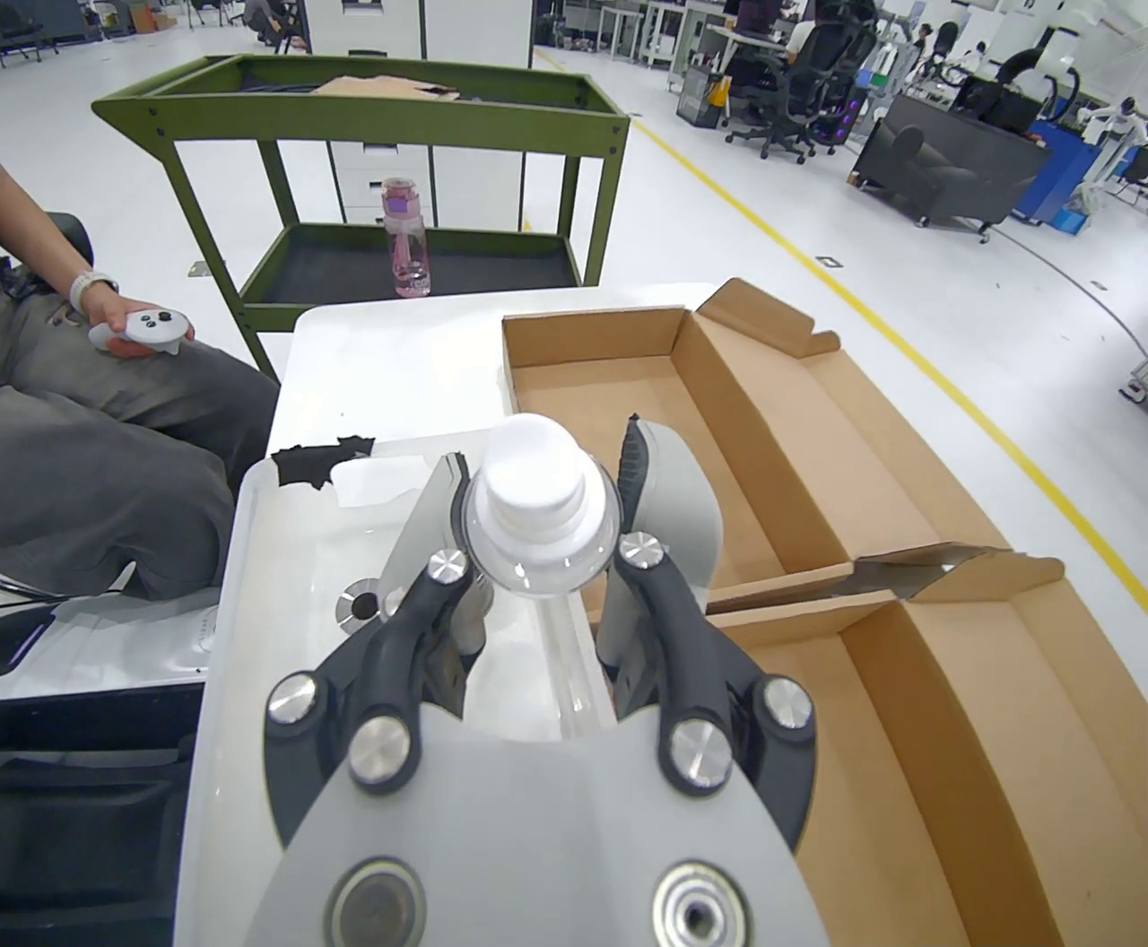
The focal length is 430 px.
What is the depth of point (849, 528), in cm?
32.7
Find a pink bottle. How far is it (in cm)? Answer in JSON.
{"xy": [404, 238], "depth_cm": 81.7}
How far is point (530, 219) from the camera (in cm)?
221.1
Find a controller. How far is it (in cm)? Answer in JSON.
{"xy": [149, 329], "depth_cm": 52.2}
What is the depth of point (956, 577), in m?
0.281
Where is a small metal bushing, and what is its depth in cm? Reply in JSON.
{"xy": [361, 603], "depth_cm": 28.3}
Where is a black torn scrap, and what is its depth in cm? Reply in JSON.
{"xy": [318, 458], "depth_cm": 29.4}
